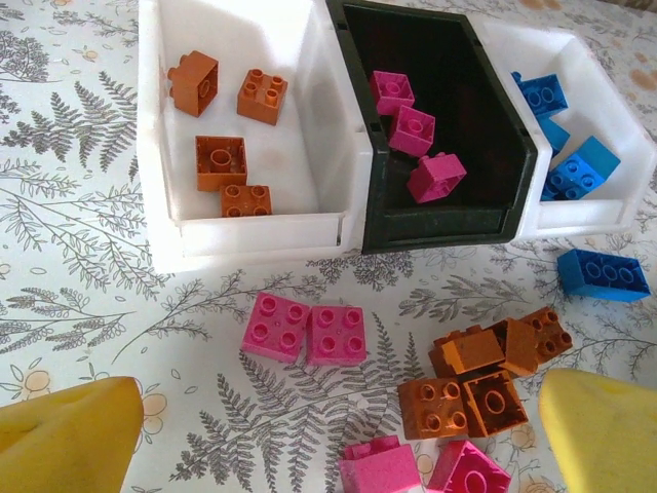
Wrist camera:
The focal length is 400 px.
- sideways + vertical offset from gripper axis to the white tray located at column 164, row 186
I need it in centimetres.
- left 8.5 cm and up 1.3 cm
- How far into the scene is the white tray located at column 164, row 186, counting from the camera? I need it in centimetres.
- about 19.8 cm
- For alignment with the black tray located at column 430, row 231, would you move the gripper left or right?
- right
